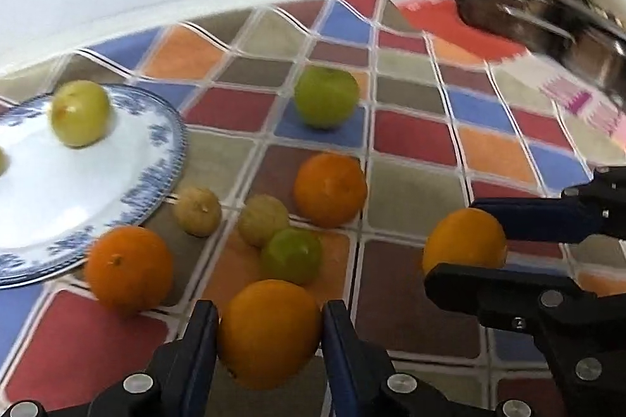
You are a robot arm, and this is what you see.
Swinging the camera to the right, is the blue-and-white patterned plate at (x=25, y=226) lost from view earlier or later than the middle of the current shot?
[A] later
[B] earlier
[B] earlier
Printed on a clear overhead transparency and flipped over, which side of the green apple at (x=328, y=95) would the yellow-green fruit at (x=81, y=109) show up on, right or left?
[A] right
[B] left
[A] right
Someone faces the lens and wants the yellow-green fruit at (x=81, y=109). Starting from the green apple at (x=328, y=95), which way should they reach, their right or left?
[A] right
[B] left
[A] right
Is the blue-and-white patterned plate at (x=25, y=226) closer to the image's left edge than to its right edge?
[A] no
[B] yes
[B] yes
